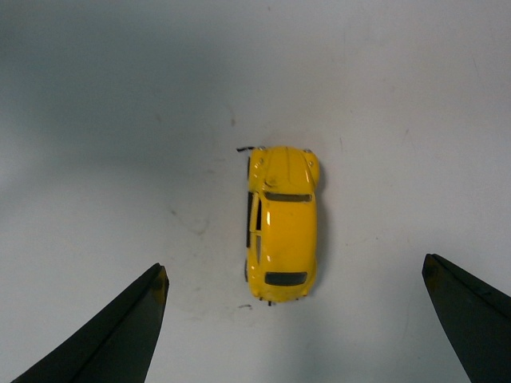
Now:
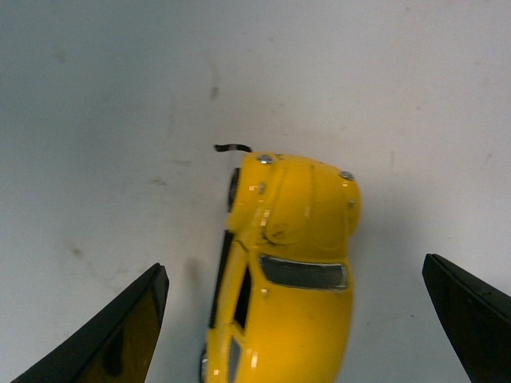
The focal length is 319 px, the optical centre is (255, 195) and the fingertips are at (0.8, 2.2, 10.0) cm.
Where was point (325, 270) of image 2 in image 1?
[299, 196]
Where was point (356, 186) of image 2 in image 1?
[314, 155]
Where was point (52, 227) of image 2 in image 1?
[160, 200]
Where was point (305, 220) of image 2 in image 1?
[285, 173]
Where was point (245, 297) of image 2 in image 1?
[259, 214]
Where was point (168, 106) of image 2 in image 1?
[210, 133]
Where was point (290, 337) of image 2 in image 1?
[281, 222]
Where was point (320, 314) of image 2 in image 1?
[296, 213]
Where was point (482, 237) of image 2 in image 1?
[415, 182]
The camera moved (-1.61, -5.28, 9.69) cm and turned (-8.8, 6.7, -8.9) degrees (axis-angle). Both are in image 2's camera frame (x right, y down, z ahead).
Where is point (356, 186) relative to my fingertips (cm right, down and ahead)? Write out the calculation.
In image 1: (314, 155)
Lens distortion: small
With the camera's turn undone = (314, 155) rotated by (8.8, -6.7, 8.9) degrees = (287, 112)
Shift in y = 112 - 186 = -74 px
Pixels from centre = 112 - 195 = -83 px
Depth = (focal length · move down - pixels from centre · move ahead) / shift = (319 · (-5.28) - (-83) · 9.69) / (-74) = (-1684.32 - (-804.27)) / (-74) = -880.05 / (-74) = 11.9 cm
Right of the camera = (x - centre x) · depth / focal length = (356 - 255) · 11.9 / 319 = 3.8 cm
Down from the camera = (y - centre y) · depth / focal length = (186 - 195) · 11.9 / 319 = -0.3 cm
Offset = (right, down, depth) - fingertips = (3.8, -0.3, 11.9) - (0.8, 2.2, 10.0) = (3.0, -2.5, 1.9) cm
Between the fingers? no
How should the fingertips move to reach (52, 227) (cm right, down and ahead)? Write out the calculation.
In image 1: (160, 200)
Lens distortion: small
With the camera's turn undone = (160, 200) rotated by (8.8, -6.7, 8.9) degrees = (121, 131)
Shift in y = 131 - 227 = -96 px
Pixels from centre = 131 - 195 = -64 px
Depth = (focal length · move down - pixels from centre · move ahead) / shift = (319 · (-5.28) - (-64) · 9.69) / (-96) = (-1684.32 - (-620.16)) / (-96) = -1064.16 / (-96) = 11.1 cm
Right of the camera = (x - centre x) · depth / focal length = (52 - 255) · 11.1 / 319 = -7.1 cm
Down from the camera = (y - centre y) · depth / focal length = (227 - 195) · 11.1 / 319 = 1.1 cm
Offset = (right, down, depth) - fingertips = (-7.1, 1.1, 11.1) - (0.8, 2.2, 10.0) = (-7.9, -1.1, 1.1) cm
Between the fingers? no
